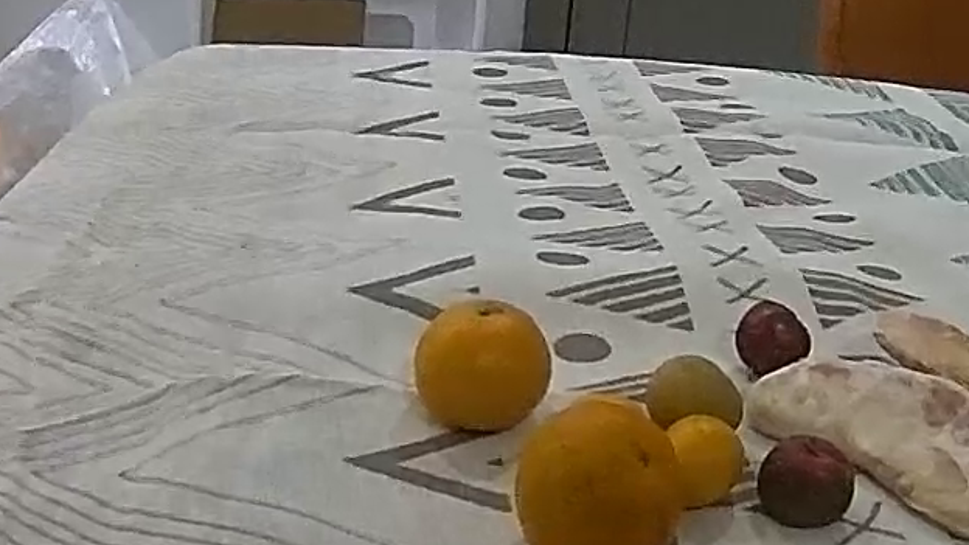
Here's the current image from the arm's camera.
(1) Tell me the width of the small orange seen at (480, 353) in the real world.
Solution: Roughly 1.5in.
(2) I need to know which of the small orange seen at (480, 353) and the large orange seen at (593, 486) is farther from the camera.
Solution: The small orange.
